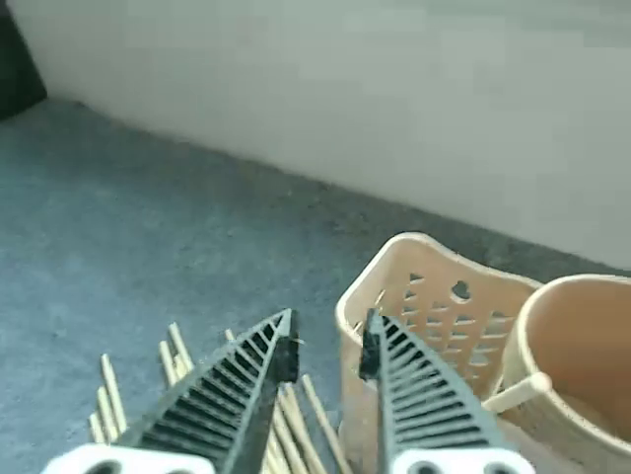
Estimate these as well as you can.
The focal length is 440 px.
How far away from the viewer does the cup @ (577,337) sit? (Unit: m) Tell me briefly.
The cup @ (577,337) has a depth from the camera of 0.202 m.

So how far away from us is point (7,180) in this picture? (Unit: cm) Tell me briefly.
The estimated depth of point (7,180) from the camera is 52.4 cm.

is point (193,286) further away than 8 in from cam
yes

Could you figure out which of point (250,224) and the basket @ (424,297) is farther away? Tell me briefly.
Of the pair point (250,224) and the basket @ (424,297), the one farther out is point (250,224).

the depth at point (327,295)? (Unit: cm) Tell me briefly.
Point (327,295) appears at a camera distance of 40.6 cm.

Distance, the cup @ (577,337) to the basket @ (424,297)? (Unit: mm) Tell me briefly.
Taking depth into account, the cup @ (577,337) and the basket @ (424,297) are 81 mm apart.

